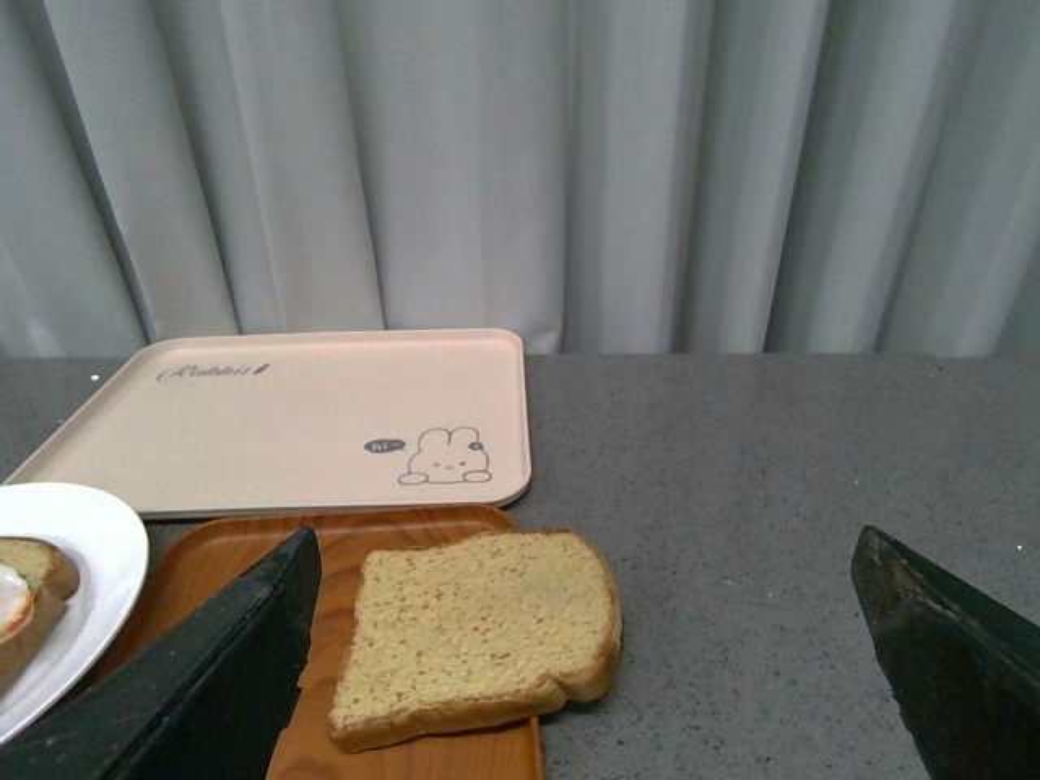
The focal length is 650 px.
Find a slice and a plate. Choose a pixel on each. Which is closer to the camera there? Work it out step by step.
Slice: at (485, 629), depth ≈ 32.8 cm
Plate: at (99, 532), depth ≈ 39.1 cm
Compare the depths: 32.8 < 39.1
Closer to the camera: slice
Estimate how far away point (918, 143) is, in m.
0.557
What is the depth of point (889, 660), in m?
0.090
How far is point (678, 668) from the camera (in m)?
0.342
